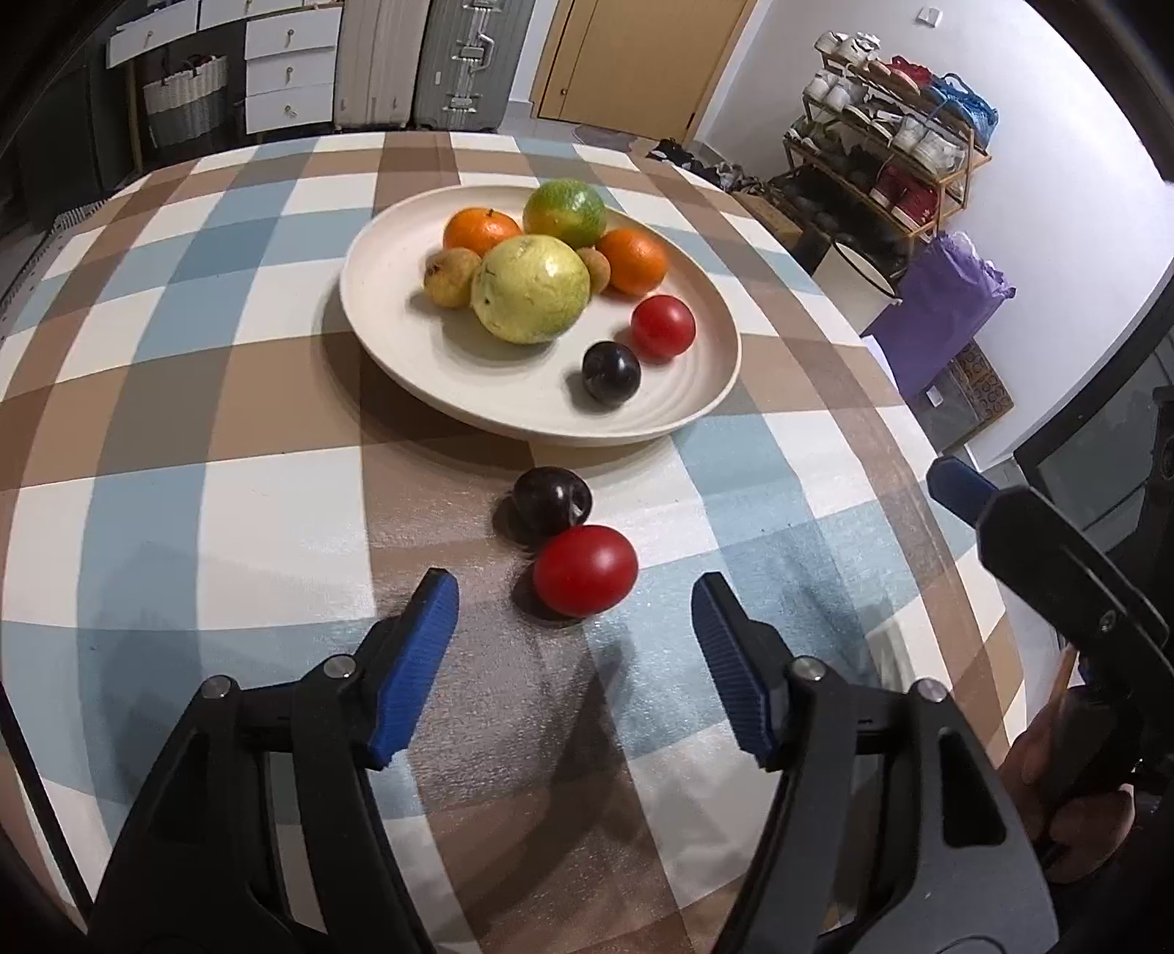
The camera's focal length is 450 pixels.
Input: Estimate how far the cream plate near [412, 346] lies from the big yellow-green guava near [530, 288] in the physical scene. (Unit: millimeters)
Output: Around 69 millimeters.
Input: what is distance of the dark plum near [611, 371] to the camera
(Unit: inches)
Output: Around 8.2 inches.
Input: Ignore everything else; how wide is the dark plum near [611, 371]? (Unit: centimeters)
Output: Around 3.1 centimeters.
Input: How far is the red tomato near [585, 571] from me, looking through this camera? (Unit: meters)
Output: Around 0.148 meters.
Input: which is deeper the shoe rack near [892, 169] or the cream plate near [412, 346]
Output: The shoe rack.
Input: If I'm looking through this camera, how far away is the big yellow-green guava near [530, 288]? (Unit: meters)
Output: Around 0.191 meters.
